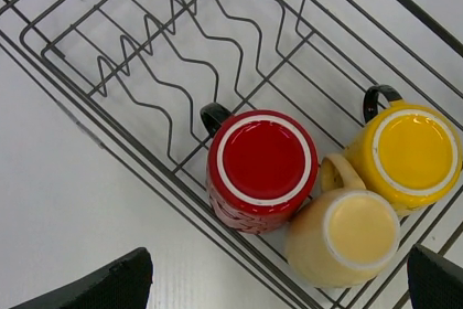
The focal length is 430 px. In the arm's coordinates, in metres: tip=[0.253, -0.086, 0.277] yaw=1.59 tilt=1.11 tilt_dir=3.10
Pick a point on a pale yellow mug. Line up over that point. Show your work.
Pale yellow mug: at (344, 237)
Where the gripper would land: (245, 284)
Error right in the picture ≈ 0.062 m
Error up in the picture ≈ 0.027 m
Picture right, in the arm's axes = (cos(yaw), sin(yaw)) = (cos(1.59), sin(1.59)) = (-0.019, 1.000)
Picture up, in the arm's axes = (-sin(yaw), cos(yaw)) = (-1.000, -0.019)
Move = error right × picture right + error up × picture up = 0.062 × (-0.019, 1.000) + 0.027 × (-1.000, -0.019) = (-0.028, 0.061) m
New position = tip + move = (0.253, -0.086) + (-0.028, 0.061) = (0.225, -0.025) m
Distance to move = √((-0.028)² + 0.061²) = 0.067 m
Lined up to begin with (within 0.02 m)? 0.067 ≥ 0.02, so no
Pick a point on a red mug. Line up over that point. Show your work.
Red mug: at (264, 163)
Where the gripper would land: (245, 284)
Error right in the picture ≈ 0.008 m
Error up in the picture ≈ 0.083 m
Picture right, in the arm's axes = (cos(yaw), sin(yaw)) = (cos(1.59), sin(1.59)) = (-0.019, 1.000)
Picture up, in the arm's axes = (-sin(yaw), cos(yaw)) = (-1.000, -0.019)
Move = error right × picture right + error up × picture up = 0.008 × (-0.019, 1.000) + 0.083 × (-1.000, -0.019) = (-0.083, 0.006) m
New position = tip + move = (0.253, -0.086) + (-0.083, 0.006) = (0.170, -0.080) m
Distance to move = √((-0.083)² + 0.006²) = 0.083 m
Lined up to begin with (within 0.02 m)? 0.083 ≥ 0.02, so no
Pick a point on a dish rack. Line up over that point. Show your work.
Dish rack: at (153, 28)
Where the gripper would land: (245, 284)
Error right in the picture ≈ -0.097 m
Error up in the picture ≈ 0.254 m
Picture right, in the arm's axes = (cos(yaw), sin(yaw)) = (cos(1.59), sin(1.59)) = (-0.019, 1.000)
Picture up, in the arm's axes = (-sin(yaw), cos(yaw)) = (-1.000, -0.019)
Move = error right × picture right + error up × picture up = -0.097 × (-0.019, 1.000) + 0.254 × (-1.000, -0.019) = (-0.252, -0.102) m
New position = tip + move = (0.253, -0.086) + (-0.252, -0.102) = (0.001, -0.188) m
Distance to move = √((-0.252)² + (-0.102)²) = 0.272 m
Lined up to begin with (within 0.02 m)? 0.272 ≥ 0.02, so no
